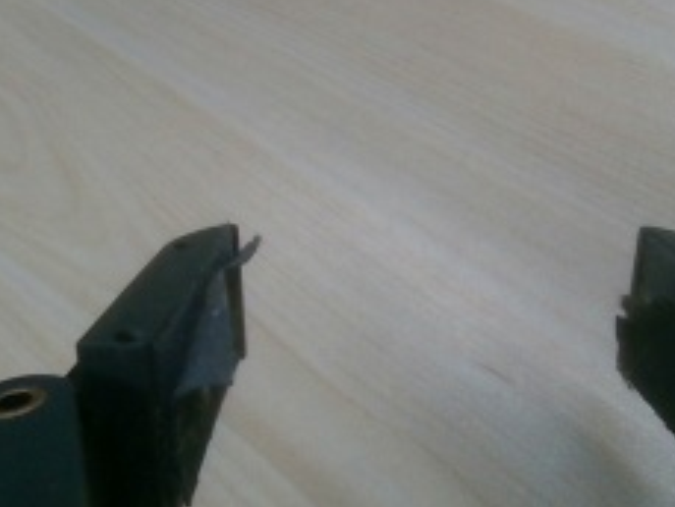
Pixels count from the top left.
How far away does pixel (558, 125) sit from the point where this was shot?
16.0 cm
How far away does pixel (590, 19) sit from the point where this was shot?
17.6 cm
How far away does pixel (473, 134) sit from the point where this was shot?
16.5 cm
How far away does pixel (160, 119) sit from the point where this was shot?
19.3 cm
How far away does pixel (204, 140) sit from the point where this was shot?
18.5 cm
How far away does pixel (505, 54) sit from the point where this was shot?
17.6 cm
